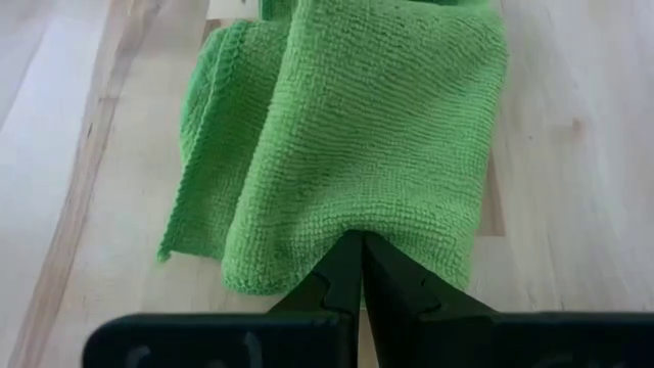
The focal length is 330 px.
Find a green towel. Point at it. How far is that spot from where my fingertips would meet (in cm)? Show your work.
Where the fingertips would meet: pixel (360, 244), depth ≈ 11.0 cm
Green towel: pixel (339, 113), depth ≈ 10.6 cm
Forward = object depth − fingertip depth = 10.6 − 11.0 = -0.4 cm
Right of the fingertips ≈ -0.7 cm
Down from the fingertips ≈ -4.2 cm
Distance = √(forward² + right² + down²) = √((-0.4)² + (-0.7)² + (-4.2)²) = 4.3 cm
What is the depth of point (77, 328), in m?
0.118
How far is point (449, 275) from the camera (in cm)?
10.6
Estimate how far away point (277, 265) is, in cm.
10.6
